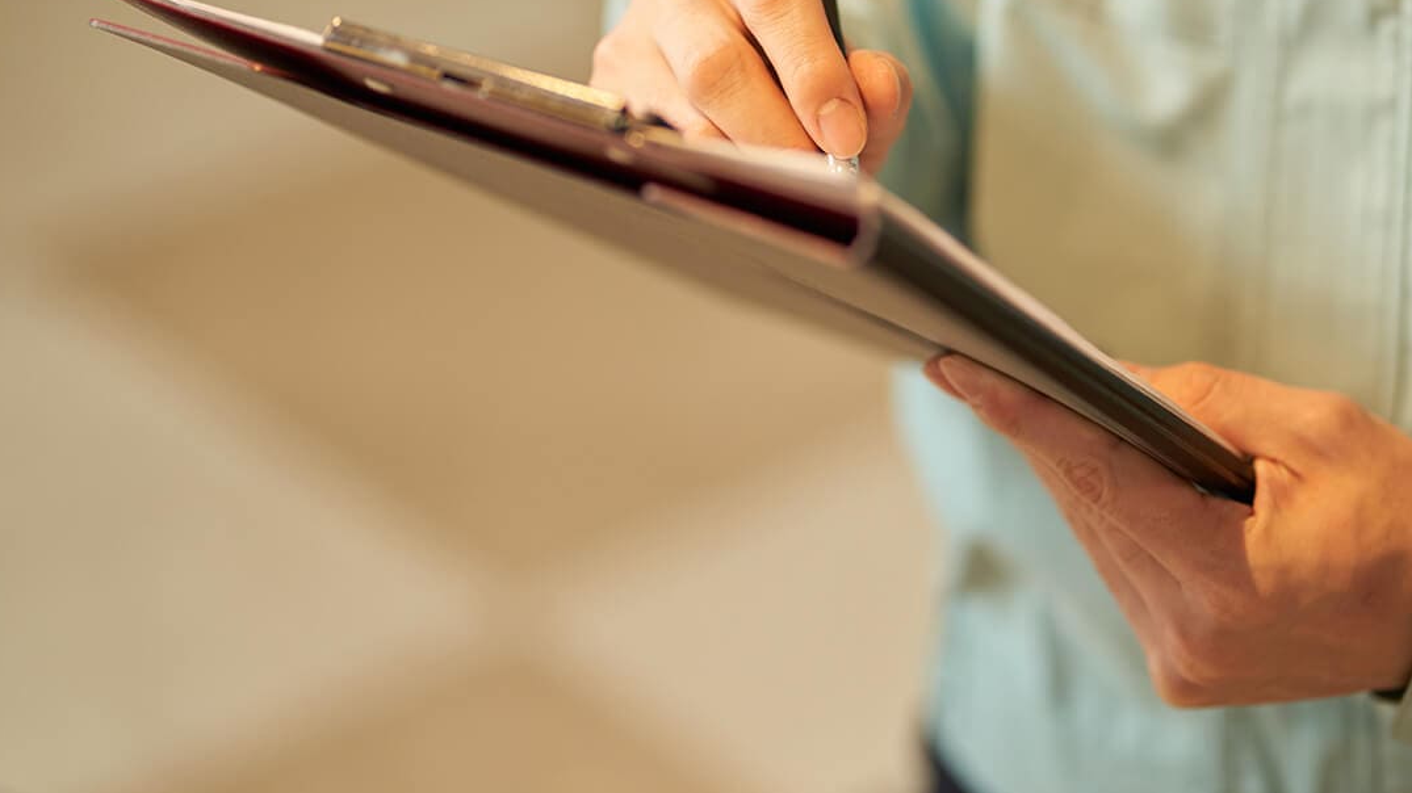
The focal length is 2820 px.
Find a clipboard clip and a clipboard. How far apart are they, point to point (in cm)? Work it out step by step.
Clipboard clip: at (481, 76), depth ~ 80.4 cm
Clipboard: at (695, 210), depth ~ 77.3 cm
Difference in the image plane ~ 7.3 cm
Depth difference = 80.4 - 77.3 = 3.1 cm
Total distance = sqrt(difference in the image plane**2 + depth difference**2) = sqrt(7.3**2 + 3.1**2) = 7.9 cm
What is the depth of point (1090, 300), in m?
1.096
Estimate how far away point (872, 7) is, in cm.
105.3
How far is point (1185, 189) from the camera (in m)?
1.060
